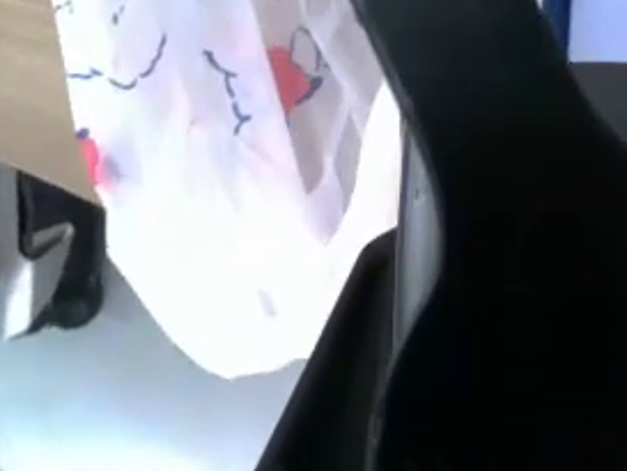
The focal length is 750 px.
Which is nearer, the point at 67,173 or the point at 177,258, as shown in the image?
the point at 177,258

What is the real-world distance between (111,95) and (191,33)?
0.06 meters

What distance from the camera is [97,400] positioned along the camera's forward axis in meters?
2.08

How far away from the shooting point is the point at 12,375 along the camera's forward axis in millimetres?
2421

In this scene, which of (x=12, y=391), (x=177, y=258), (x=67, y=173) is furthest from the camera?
(x=12, y=391)

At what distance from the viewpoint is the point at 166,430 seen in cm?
187.1

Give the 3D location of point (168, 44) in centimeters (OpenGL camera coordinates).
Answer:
(-6.5, 9.0, -38.3)

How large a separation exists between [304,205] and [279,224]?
0.86 inches

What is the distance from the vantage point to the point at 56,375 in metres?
2.23

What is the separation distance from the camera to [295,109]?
42.8 centimetres

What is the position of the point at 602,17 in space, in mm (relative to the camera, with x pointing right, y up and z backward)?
(99, 75, -246)

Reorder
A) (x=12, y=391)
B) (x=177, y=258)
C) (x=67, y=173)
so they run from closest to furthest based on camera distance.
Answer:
(x=177, y=258)
(x=67, y=173)
(x=12, y=391)

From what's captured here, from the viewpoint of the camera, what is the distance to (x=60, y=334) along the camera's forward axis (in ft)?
7.26

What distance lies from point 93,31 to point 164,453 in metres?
1.67

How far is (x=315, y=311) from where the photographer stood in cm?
33.3

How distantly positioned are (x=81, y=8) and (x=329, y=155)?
135mm

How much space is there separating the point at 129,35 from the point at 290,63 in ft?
0.30

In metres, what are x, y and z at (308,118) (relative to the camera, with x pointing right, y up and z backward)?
(0.000, 0.065, -0.426)

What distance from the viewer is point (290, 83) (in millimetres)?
429

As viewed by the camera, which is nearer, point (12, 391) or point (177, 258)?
point (177, 258)

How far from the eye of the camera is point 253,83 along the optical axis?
1.365 ft
